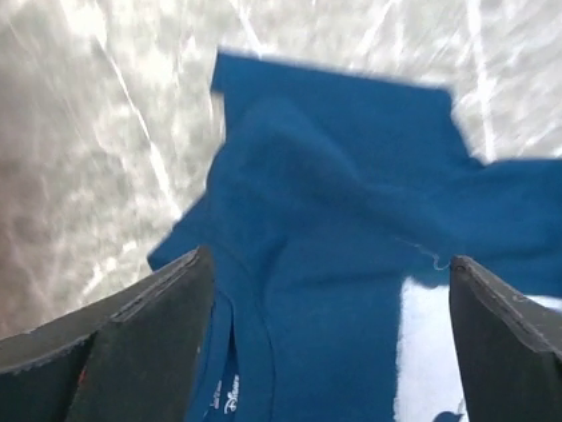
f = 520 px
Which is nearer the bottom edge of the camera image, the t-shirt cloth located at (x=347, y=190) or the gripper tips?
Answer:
the gripper tips
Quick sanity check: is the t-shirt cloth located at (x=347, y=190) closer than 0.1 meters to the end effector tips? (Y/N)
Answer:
N
